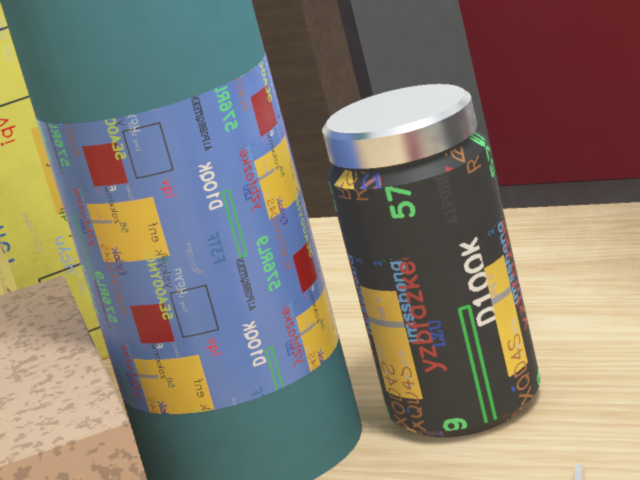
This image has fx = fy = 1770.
What depth would a depth sensor at the camera report for the jar near 431,260? Answer in centimeters. Return JSON.
=> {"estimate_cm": 64.1}
distance from camera to point 36,336? Answer in centimeters. Return JSON.
=> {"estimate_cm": 69.6}
Tell me the distance from the viewpoint to point 32,199. Answer in centimeters. Return JSON.
=> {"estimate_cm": 80.8}
Estimate, in the real 3D scene, the distance from point 32,199 to the jar near 431,260. Answer in centimeters. Return JSON.
=> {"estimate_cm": 24.1}
i need the depth for point 313,265
Answer in centimeters. Return JSON.
=> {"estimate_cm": 66.5}
Could you tell me how far apart point 361,423 and point 445,344 really are? Answer in centimeters. Return JSON.
=> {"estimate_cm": 6.8}
Camera-to-point 327,423 range? Answer in centimeters. Return JSON.
=> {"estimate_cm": 66.9}
